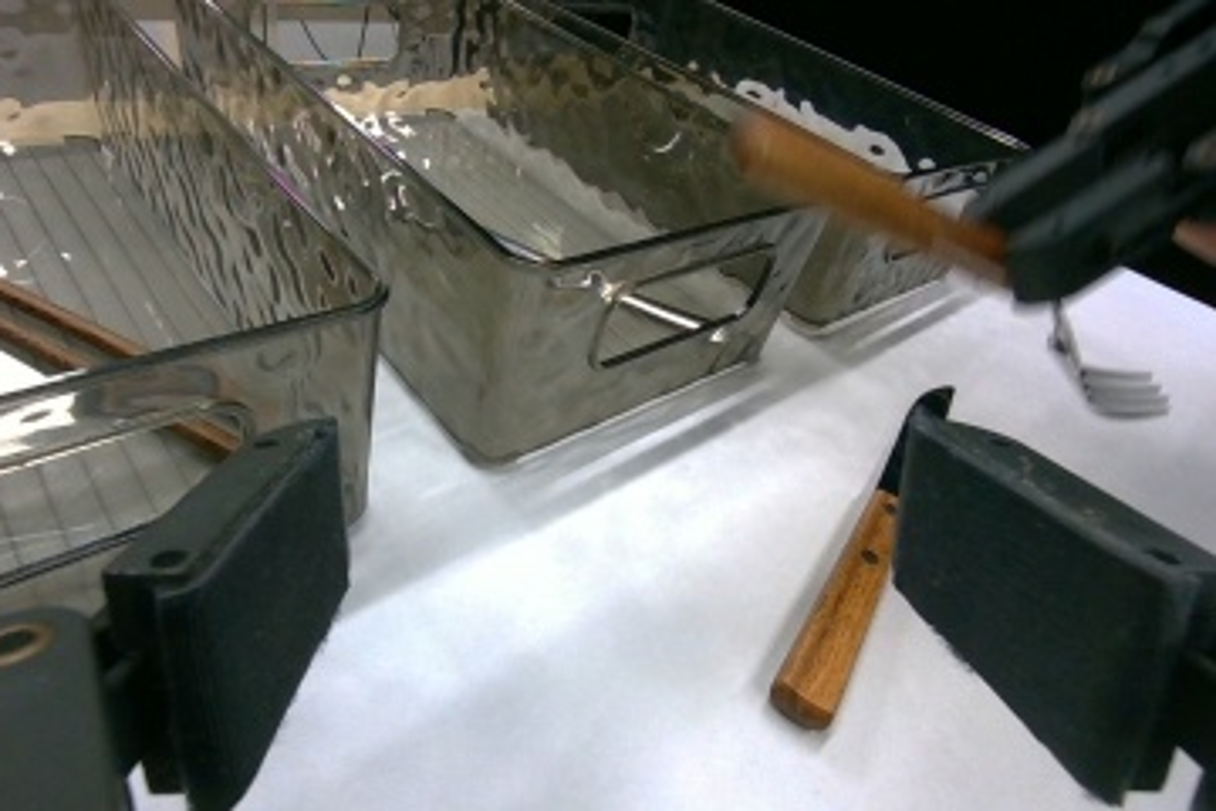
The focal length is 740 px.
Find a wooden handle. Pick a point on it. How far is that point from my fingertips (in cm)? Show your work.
Where the fingertips would meet: at (626, 454), depth ≈ 11.4 cm
Wooden handle: at (808, 684), depth ≈ 18.6 cm
Ahead = object depth - fingertip depth = 18.6 - 11.4 = 7.2 cm
Right of the fingertips ≈ 5.3 cm
Down from the fingertips ≈ 6.3 cm
Straight-line distance = sqrt(ahead^2 + right^2 + down^2) = sqrt(7.2^2 + 5.3^2 + 6.3^2) = 10.9 cm
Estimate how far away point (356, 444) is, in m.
0.184
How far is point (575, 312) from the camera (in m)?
0.204
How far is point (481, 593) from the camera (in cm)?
19.8
